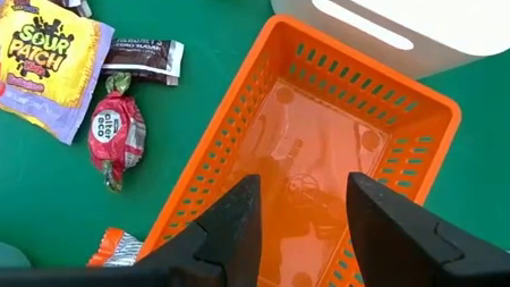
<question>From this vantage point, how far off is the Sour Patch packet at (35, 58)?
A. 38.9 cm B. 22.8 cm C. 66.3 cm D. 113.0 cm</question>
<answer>B</answer>
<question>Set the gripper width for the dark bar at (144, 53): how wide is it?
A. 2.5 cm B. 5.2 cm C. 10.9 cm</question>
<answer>A</answer>
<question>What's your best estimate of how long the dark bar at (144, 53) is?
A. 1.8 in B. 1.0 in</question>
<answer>A</answer>
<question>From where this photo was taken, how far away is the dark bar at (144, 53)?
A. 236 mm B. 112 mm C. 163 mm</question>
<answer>A</answer>
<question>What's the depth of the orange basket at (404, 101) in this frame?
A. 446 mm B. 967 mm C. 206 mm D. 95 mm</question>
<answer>C</answer>
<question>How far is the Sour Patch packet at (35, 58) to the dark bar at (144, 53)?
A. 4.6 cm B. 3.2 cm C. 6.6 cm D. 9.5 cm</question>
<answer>C</answer>
